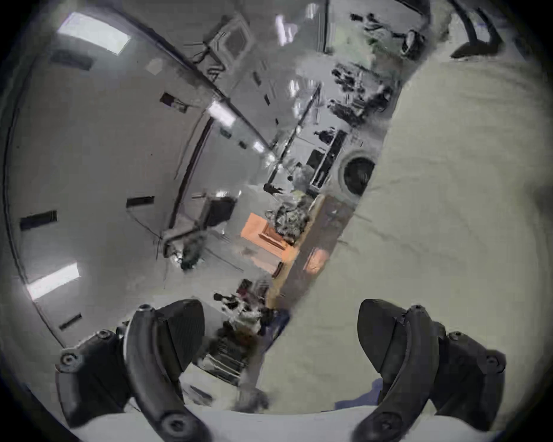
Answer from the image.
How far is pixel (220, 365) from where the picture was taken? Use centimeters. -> 288.0
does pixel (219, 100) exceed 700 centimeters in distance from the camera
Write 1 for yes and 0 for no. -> 0
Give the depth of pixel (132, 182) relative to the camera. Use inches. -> 145.8
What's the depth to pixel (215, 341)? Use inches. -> 144.7
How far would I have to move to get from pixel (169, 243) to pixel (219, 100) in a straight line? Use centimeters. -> 421.5
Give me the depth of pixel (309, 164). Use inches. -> 313.9
